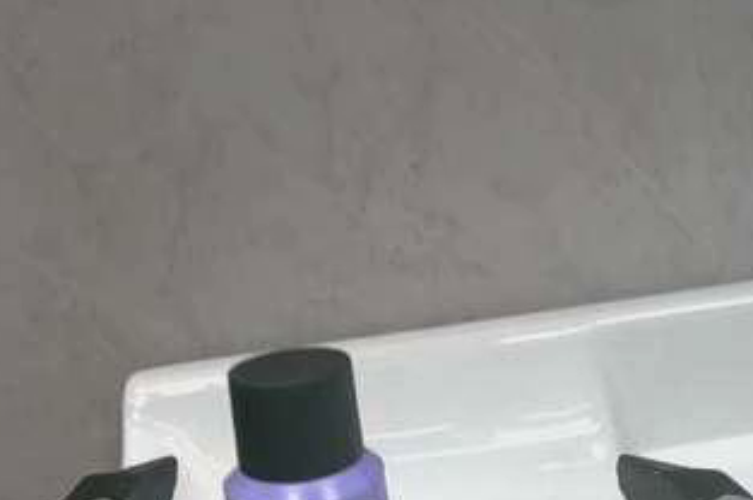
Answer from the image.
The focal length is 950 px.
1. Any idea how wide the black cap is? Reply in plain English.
The true width of the black cap is 3.2 cm.
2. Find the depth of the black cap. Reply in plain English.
In this image, the depth of the black cap is roughly 23.5 cm.
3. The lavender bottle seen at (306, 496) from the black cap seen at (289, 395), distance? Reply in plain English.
From the lavender bottle seen at (306, 496) to the black cap seen at (289, 395) it is 2.5 cm.
